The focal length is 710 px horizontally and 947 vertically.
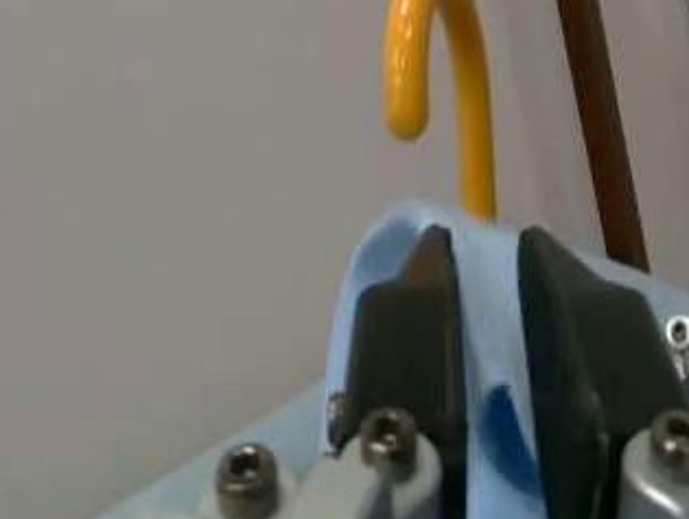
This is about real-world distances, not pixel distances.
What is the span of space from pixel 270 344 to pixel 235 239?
96 millimetres

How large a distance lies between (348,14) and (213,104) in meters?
0.19

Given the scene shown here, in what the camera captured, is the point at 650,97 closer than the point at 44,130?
No

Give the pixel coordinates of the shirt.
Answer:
(486, 412)

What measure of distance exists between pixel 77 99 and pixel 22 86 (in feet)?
0.16

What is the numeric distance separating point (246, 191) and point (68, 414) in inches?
9.83

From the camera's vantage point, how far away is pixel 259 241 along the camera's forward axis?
2.675 feet

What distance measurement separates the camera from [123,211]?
2.475 feet

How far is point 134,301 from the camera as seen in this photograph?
75.6 cm

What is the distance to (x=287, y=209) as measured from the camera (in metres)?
0.83

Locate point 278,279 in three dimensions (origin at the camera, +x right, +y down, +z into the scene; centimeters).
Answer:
(-7.2, 1.7, 82.3)

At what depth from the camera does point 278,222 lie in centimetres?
82.6

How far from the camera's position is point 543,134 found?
3.315 feet

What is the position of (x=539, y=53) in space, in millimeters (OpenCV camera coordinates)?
(284, -224, 1010)

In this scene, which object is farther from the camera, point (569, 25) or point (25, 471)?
point (569, 25)

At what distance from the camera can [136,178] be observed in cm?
76.0

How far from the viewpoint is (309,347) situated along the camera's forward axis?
833 millimetres

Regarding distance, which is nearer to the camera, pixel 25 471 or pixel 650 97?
pixel 25 471
